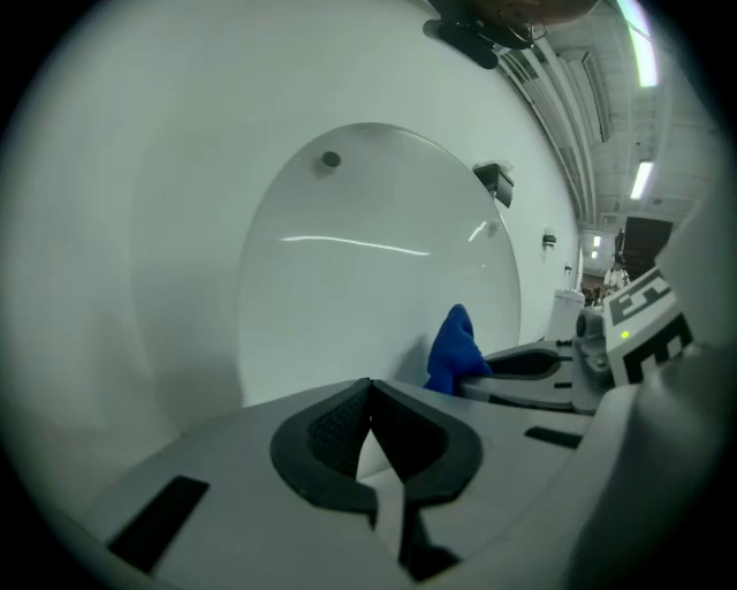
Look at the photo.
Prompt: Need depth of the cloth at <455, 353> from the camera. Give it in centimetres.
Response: Estimated at 13.3 cm.

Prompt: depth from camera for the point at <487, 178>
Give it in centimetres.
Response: It's about 52.1 cm away.

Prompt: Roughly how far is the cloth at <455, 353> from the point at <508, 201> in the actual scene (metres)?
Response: I'd say 0.789 m.

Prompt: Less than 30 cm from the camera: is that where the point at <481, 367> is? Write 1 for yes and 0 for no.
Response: 1

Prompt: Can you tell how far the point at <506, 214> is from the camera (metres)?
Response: The camera is 0.720 m from the point at <506, 214>.

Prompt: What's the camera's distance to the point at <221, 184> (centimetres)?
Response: About 24.0 cm from the camera.

